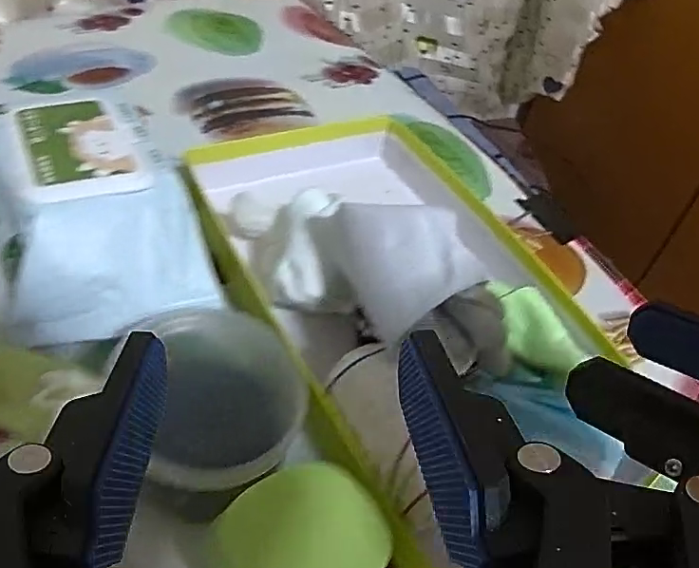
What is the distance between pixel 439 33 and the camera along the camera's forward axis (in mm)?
824

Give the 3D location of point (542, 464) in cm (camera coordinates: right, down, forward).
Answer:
(3.0, 2.8, 8.3)

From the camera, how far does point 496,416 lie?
0.096 meters

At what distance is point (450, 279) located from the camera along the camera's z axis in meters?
0.230

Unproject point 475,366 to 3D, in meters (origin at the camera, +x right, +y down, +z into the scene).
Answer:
(0.056, 0.037, 0.253)

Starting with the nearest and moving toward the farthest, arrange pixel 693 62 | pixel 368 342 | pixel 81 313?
1. pixel 81 313
2. pixel 368 342
3. pixel 693 62

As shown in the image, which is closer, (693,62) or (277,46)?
(277,46)

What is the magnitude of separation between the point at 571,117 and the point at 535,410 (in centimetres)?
93.1

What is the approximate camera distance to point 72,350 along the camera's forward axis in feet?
0.765

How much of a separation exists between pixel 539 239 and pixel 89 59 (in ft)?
1.267

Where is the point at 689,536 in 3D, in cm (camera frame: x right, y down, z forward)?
(4.8, 3.7, 6.7)

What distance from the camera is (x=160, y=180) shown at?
25.7 centimetres

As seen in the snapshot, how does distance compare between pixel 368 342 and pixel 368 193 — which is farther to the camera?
pixel 368 193

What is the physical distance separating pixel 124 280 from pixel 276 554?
136 mm

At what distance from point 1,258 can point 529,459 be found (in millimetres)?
291

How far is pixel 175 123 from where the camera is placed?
0.394m

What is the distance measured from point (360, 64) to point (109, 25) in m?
0.240

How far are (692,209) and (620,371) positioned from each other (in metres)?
0.951

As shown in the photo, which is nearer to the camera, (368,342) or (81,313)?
(81,313)

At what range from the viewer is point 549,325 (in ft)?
0.884

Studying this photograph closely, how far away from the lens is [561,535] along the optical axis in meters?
0.070

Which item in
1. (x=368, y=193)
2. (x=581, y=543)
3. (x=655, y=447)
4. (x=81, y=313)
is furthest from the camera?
(x=368, y=193)

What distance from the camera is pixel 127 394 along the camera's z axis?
0.096 meters
